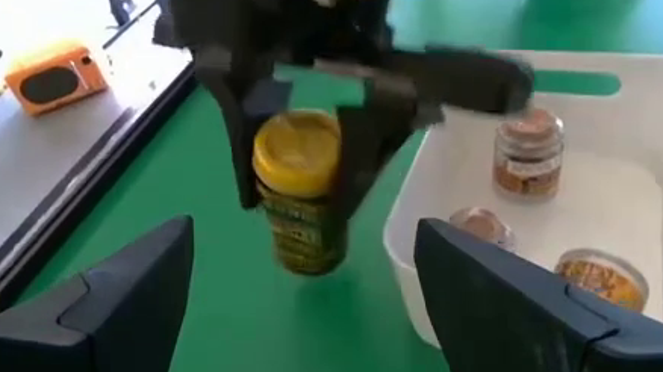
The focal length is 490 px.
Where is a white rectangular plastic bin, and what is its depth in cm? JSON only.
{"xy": [627, 207], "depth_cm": 31.1}
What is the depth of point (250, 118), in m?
0.248
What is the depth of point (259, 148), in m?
0.242
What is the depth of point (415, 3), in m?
0.594
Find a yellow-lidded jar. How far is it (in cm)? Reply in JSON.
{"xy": [297, 138], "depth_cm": 24.4}
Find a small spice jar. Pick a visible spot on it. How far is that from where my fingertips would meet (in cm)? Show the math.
Where the fingertips would meet: pixel (305, 243), depth ~ 11.0 cm
Small spice jar: pixel (530, 136), depth ~ 30.4 cm
Forward = object depth - fingertip depth = 30.4 - 11.0 = 19.4 cm
Right of the fingertips ~ 15.8 cm
Down from the fingertips ~ -3.2 cm
Distance = sqrt(forward**2 + right**2 + down**2) = sqrt(19.4**2 + 15.8**2 + (-3.2)**2) = 25.2 cm
